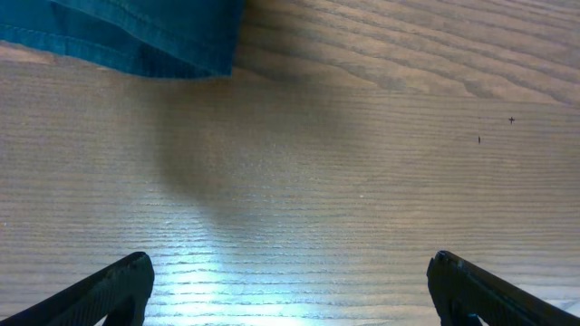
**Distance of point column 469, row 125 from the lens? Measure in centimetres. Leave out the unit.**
24.7

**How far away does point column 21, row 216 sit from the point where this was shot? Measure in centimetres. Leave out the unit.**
17.7

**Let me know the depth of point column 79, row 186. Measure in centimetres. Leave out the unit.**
18.4

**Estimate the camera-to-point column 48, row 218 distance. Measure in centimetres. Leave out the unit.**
18.0

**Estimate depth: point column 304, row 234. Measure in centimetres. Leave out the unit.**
21.6

